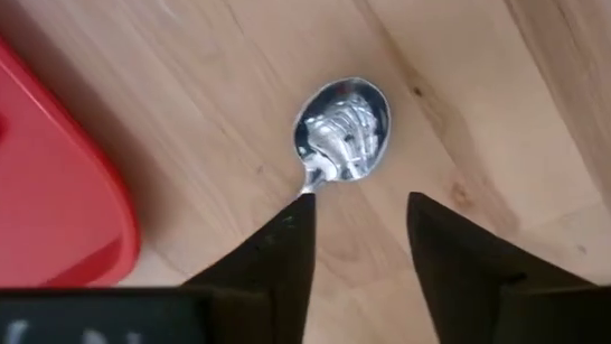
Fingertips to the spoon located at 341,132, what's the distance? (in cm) Approximately 6.5 cm
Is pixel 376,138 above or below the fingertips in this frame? Above
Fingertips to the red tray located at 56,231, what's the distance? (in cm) Approximately 26.1 cm
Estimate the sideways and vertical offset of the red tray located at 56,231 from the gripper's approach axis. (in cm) Left by 21.2 cm; down by 9.0 cm
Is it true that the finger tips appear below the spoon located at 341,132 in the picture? Yes
